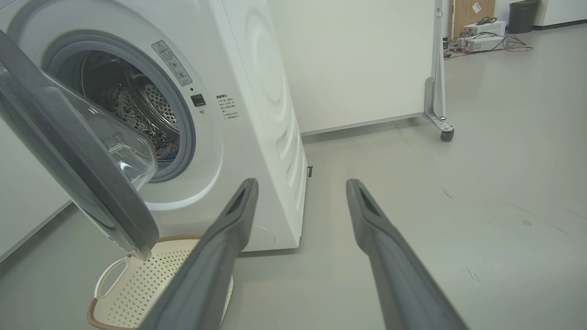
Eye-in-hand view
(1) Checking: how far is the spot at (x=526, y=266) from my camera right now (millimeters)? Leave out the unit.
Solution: 484
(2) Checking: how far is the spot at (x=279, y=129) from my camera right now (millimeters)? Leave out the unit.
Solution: 623
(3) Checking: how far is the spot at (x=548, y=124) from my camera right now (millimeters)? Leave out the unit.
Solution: 871
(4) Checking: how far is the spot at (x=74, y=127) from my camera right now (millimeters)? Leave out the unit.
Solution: 231
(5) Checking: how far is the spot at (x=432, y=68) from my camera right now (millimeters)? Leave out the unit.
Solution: 929
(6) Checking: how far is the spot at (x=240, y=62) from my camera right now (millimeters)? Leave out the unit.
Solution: 409
